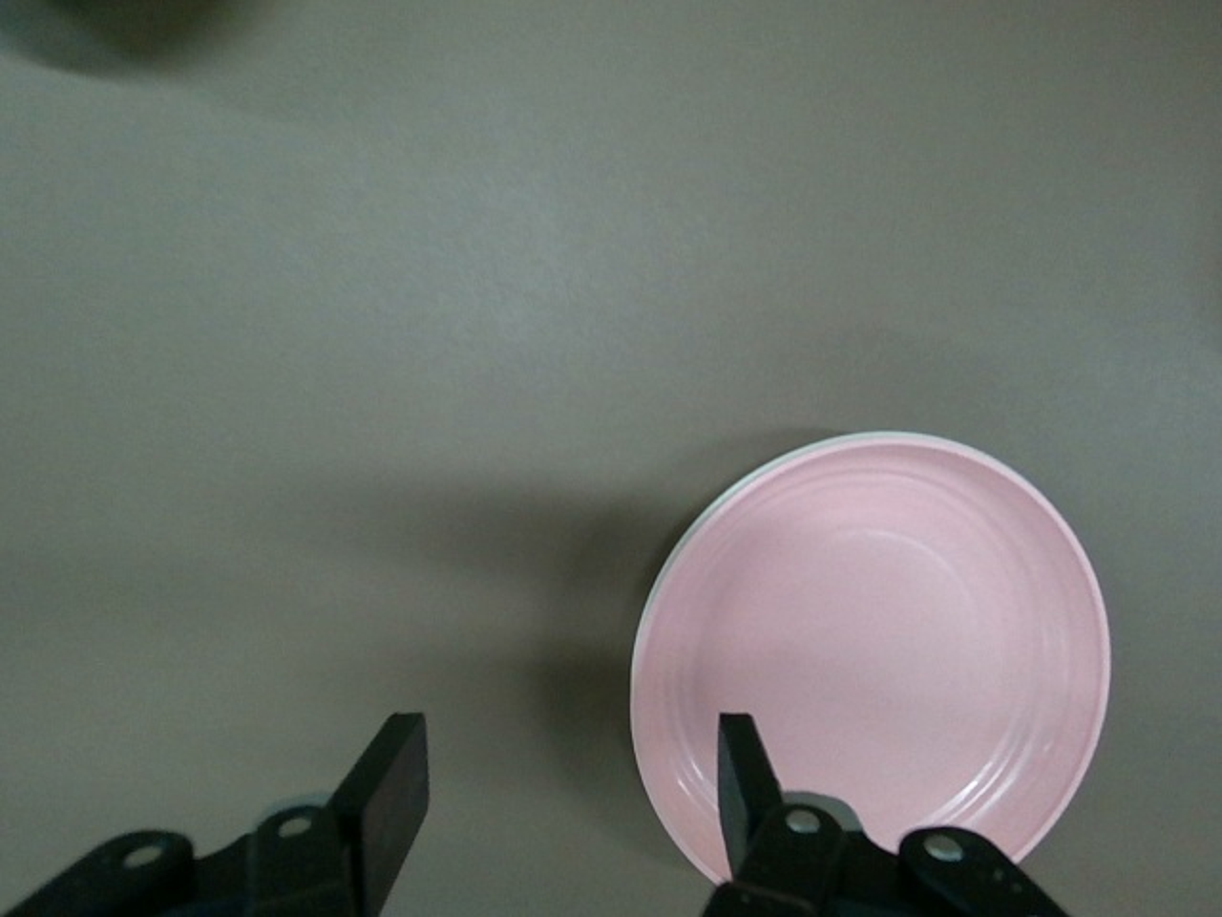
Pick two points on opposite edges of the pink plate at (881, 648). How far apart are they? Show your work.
True span ≈ 19.3 cm
Opposite edges: (630, 666), (1109, 636)
Apparent span = √((1109 − 630)² + (666 − 636)²) = 480 px
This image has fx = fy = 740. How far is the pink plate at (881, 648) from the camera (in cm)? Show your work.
Distance = focal length × true span ÷ apparent span = 740 × 19.3 ÷ 480 = 29.8 cm
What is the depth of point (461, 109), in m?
0.278
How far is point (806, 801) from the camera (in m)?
0.117
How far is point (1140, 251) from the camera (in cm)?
30.6
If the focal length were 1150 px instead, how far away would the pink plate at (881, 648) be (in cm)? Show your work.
Distance = focal length × true span ÷ apparent span = 1150 × 19.3 ÷ 480 = 46.2 cm
